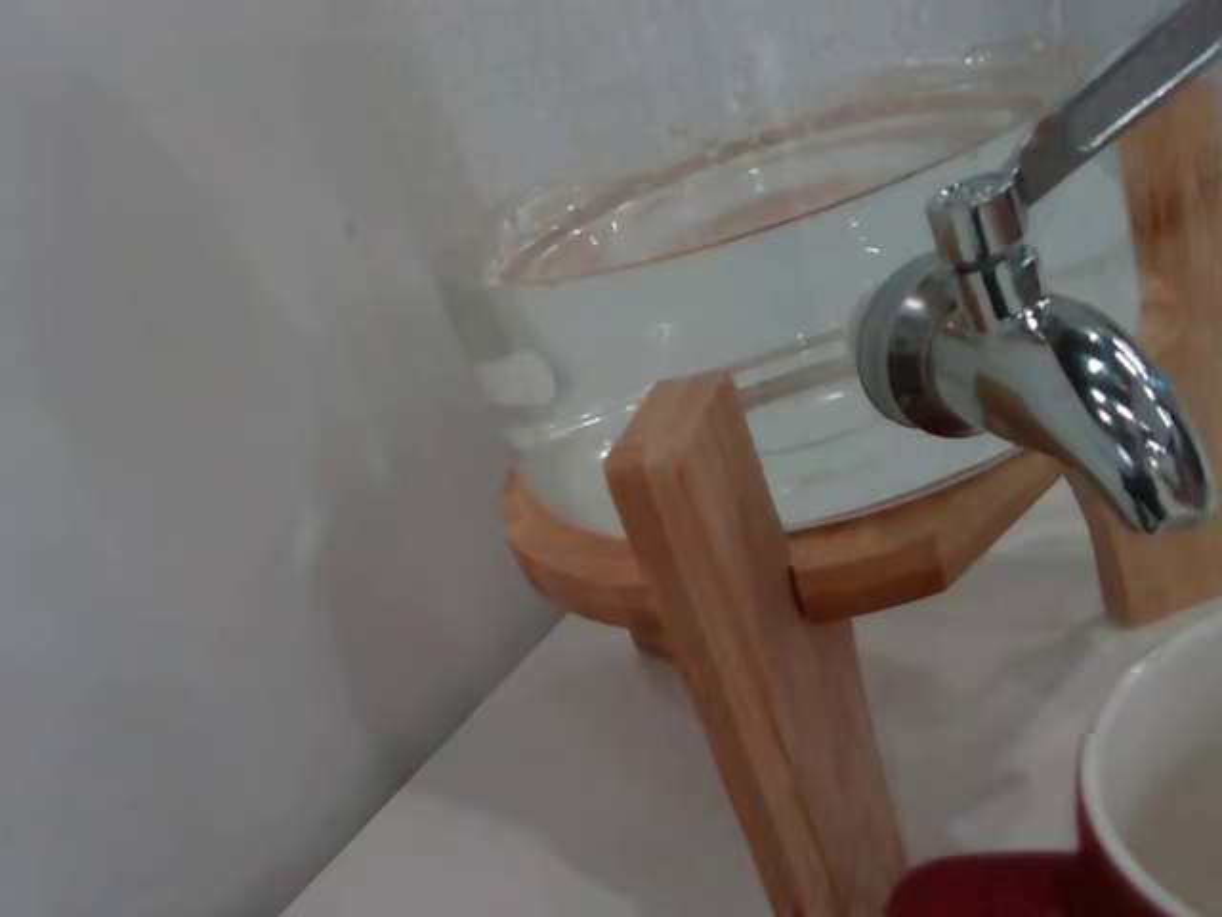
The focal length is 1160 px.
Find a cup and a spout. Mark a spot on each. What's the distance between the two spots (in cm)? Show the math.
Cup: at (1152, 759), depth: about 17.9 cm
Spout: at (1058, 381), depth: about 17.4 cm
Offset across the image: about 6.0 cm
Depth offset = 17.9 - 17.4 = 0.5 cm
Total distance = sqrt(offset across the image^2 + depth offset^2) = sqrt(6.0^2 + 0.5^2) = 6.0 cm
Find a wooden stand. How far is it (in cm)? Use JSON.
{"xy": [749, 602], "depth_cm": 19.5}
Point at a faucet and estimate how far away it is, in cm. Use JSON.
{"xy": [969, 348], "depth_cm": 18.5}
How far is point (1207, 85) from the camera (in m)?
0.266
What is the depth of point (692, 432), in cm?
18.5
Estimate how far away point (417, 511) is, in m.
0.391
